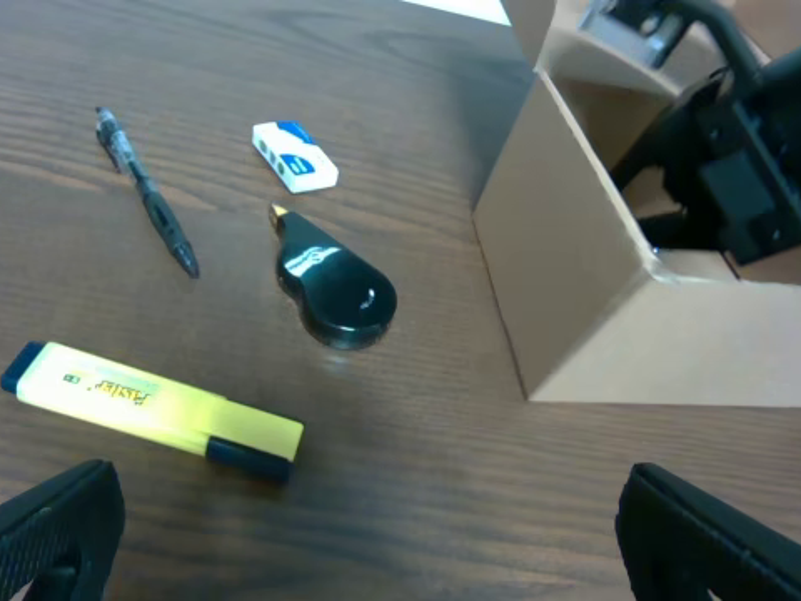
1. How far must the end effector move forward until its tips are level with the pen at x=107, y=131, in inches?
~9.8 in
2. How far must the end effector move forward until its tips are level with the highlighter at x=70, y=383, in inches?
~4.0 in
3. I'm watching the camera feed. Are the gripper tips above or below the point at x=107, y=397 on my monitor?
below
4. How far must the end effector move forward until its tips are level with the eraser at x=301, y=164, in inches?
~9.7 in
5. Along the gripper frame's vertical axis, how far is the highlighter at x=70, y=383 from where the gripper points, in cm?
down: 4.7 cm
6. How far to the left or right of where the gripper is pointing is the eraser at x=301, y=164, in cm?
left: 3.8 cm
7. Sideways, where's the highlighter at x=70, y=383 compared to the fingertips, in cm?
left: 11.3 cm
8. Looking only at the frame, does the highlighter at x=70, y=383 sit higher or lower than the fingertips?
higher
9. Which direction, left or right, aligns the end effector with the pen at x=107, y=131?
left
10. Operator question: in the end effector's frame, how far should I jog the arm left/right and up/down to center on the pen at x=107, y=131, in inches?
left: 5.9 in, up: 0.9 in
